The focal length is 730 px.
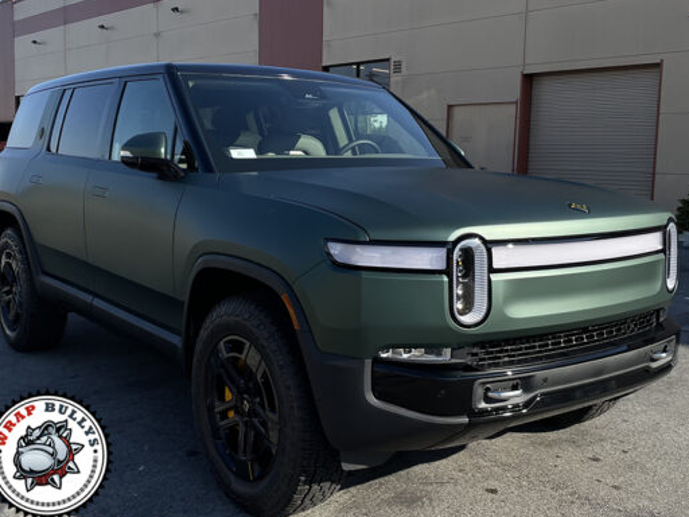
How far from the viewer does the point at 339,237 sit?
96.0 inches

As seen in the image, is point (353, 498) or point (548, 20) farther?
point (548, 20)

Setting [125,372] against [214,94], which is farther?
[125,372]

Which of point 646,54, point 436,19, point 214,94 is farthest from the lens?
point 436,19

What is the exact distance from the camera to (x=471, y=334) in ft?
7.89

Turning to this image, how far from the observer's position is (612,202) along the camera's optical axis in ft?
9.88

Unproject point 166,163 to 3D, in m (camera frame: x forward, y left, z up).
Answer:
(3.33, 0.81, 0.43)

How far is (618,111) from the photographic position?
51.6ft

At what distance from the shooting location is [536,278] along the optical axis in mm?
2525

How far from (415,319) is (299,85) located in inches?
80.0

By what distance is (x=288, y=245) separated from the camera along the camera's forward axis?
8.57 ft

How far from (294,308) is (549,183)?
4.76 feet

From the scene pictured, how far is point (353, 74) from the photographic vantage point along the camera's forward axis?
21.6 m

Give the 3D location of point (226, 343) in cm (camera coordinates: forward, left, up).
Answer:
(296, 47, -34)

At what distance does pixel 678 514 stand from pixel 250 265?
1960 mm

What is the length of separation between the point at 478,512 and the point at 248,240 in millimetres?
1406

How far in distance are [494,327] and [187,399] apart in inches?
93.9

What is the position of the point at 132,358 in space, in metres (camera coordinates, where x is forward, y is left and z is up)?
(5.08, 1.46, -0.69)

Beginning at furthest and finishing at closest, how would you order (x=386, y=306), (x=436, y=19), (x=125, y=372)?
(x=436, y=19) → (x=125, y=372) → (x=386, y=306)

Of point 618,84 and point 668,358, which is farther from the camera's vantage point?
point 618,84

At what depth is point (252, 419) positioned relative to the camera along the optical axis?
286 cm

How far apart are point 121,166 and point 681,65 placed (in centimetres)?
1362

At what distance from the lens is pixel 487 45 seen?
17919 millimetres
